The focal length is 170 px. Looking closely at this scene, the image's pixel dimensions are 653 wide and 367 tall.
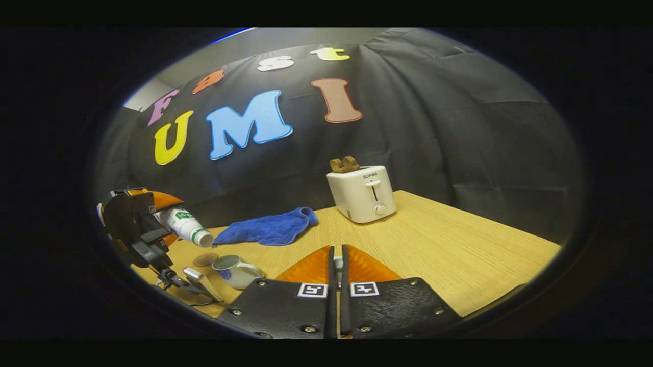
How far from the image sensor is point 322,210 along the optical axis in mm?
645

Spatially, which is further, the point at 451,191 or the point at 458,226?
the point at 451,191

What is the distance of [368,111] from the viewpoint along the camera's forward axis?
573mm

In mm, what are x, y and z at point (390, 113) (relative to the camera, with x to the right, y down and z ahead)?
(265, -386, 544)

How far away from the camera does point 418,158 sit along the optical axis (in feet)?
1.783

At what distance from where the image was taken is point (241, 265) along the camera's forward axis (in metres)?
0.219

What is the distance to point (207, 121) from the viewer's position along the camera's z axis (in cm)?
53.0

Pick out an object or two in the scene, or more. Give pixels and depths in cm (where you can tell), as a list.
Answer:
- bottle (186, 227)
- white toaster (362, 193): 37.8 cm
- teapot (235, 269): 21.1 cm

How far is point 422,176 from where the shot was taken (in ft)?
1.829

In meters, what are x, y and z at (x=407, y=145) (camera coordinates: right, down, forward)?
(0.324, -0.238, 0.555)

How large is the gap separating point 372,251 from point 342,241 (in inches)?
3.51

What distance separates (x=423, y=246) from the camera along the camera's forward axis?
23.8cm

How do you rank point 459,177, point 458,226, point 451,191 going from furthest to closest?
point 451,191, point 459,177, point 458,226

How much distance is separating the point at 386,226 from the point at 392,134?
44.4 centimetres

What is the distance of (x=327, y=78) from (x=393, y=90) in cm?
27.2

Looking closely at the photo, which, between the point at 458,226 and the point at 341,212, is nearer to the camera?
the point at 458,226

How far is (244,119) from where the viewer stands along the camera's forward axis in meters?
0.535

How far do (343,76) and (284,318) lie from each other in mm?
805
